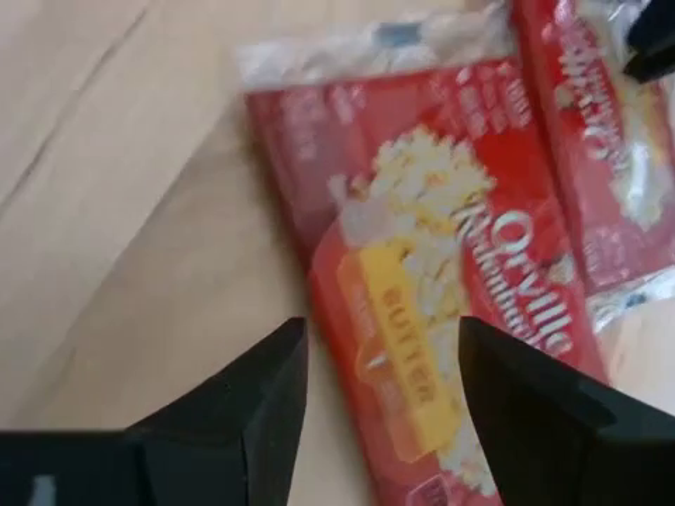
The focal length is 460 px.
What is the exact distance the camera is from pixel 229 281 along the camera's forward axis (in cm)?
11.7

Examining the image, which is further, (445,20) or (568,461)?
(445,20)

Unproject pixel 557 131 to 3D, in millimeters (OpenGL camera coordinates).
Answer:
(86, 47, -175)

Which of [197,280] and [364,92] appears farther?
[364,92]

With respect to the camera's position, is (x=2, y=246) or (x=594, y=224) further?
(x=594, y=224)

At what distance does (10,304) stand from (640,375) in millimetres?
237

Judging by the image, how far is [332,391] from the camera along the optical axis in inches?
5.03

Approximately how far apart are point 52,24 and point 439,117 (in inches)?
4.20

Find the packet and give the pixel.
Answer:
(446, 281)

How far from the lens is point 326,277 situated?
4.88 inches

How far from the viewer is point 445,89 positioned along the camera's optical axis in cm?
14.8

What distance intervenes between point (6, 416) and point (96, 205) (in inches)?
1.85

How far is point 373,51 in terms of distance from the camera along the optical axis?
147 mm

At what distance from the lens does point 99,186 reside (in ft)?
0.344

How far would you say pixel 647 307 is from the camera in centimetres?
21.1

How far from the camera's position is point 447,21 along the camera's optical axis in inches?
6.51

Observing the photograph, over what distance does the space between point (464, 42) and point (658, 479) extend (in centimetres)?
15.7

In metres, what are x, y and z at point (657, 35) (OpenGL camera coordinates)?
(0.138, 0.093, -0.191)
